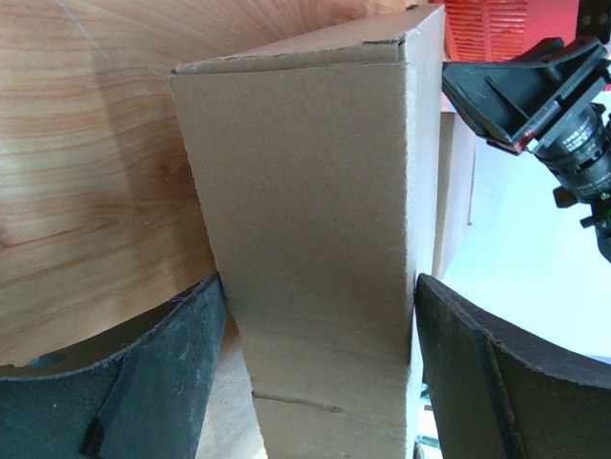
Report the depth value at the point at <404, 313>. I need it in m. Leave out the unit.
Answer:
0.12
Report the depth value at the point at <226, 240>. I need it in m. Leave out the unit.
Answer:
0.13
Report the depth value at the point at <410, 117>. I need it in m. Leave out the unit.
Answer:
0.09
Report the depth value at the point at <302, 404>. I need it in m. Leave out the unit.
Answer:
0.15
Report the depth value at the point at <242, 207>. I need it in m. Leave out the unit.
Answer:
0.12
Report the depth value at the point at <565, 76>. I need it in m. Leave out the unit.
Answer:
0.29
